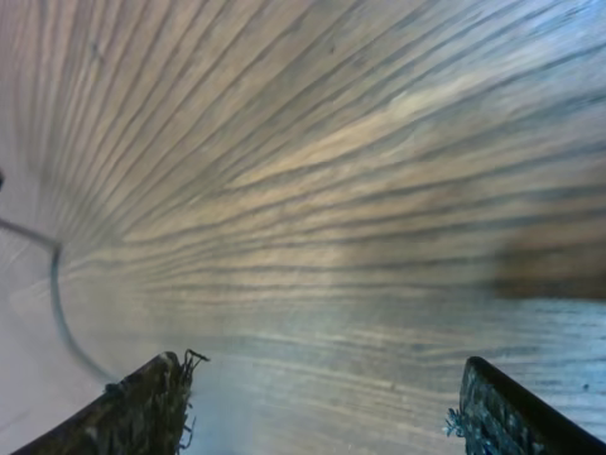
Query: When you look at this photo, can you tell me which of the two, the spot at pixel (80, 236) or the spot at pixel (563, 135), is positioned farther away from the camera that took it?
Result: the spot at pixel (80, 236)
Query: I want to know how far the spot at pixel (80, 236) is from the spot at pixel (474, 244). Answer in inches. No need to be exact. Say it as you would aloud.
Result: twelve inches
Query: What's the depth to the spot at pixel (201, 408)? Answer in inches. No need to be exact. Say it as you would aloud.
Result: thirteen inches
